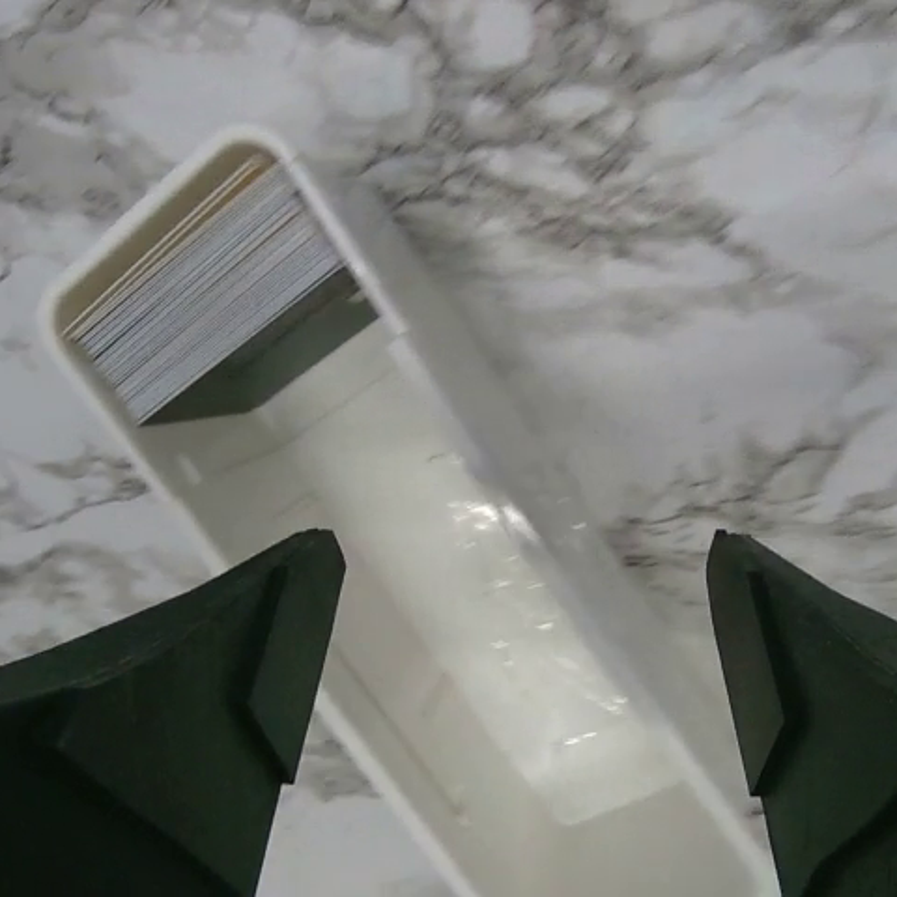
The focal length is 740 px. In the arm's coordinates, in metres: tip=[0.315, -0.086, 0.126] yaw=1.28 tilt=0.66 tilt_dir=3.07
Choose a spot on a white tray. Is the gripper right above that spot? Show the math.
White tray: at (441, 542)
Spot straight below the gripper: (587, 440)
Offset right in the image ≈ -0.055 m
Offset up in the image ≈ -0.042 m
Image right, in the arm's axes = (cos(yaw), sin(yaw)) = (cos(1.28), sin(1.28)) = (0.287, 0.958)
Image up, in the arm's axes = (-sin(yaw), cos(yaw)) = (-0.958, 0.287)
Move = offset right × image right + offset up × image up = -0.055 × (0.287, 0.958) + (-0.042) × (-0.958, 0.287) = (0.024, -0.065) m
Target = tip + move = (0.315, -0.086) + (0.024, -0.065) = (0.339, -0.151) m
Length of the move = √(0.024² + (-0.065)²) = 0.069 m
Lined up (within 0.02 m)? 0.069 ≥ 0.02, so no
